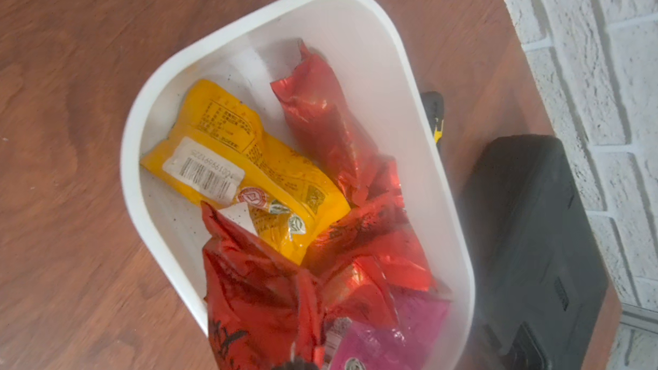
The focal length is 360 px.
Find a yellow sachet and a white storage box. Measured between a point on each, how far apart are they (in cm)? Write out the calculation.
Yellow sachet: pixel (226, 164), depth ≈ 17.4 cm
White storage box: pixel (247, 54), depth ≈ 22.0 cm
Offset in the image plane ≈ 6.3 cm
Depth offset = 22.0 - 17.4 = 4.6 cm
Straight-line distance = √(offset in the image plane² + depth offset²) = √(6.3² + 4.6²) = 7.8 cm
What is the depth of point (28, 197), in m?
0.169
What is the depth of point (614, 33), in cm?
37.7
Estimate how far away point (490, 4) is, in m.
0.376
